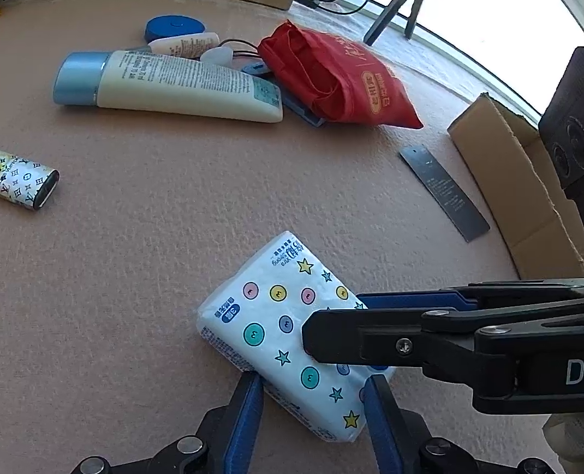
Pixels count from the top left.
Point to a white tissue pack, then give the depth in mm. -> <279, 313>, 119 millimetres
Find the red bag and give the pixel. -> <343, 79>
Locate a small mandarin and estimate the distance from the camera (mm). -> I can't spot any small mandarin.
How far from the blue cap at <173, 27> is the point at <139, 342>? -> 241 millimetres.
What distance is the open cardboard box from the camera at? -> 250 millimetres.
